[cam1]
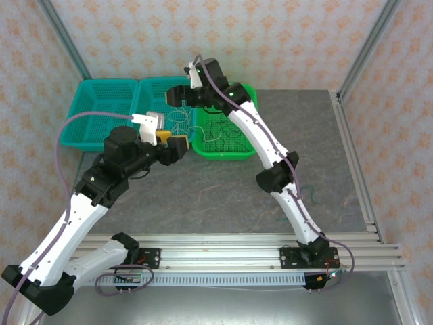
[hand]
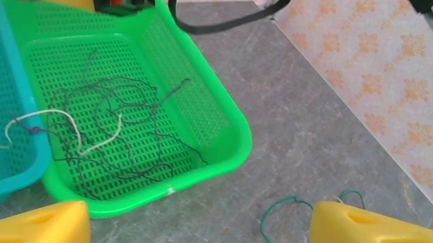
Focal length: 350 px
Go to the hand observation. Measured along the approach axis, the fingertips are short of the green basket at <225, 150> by 31.8 centimetres.
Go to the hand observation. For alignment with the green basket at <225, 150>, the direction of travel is right.
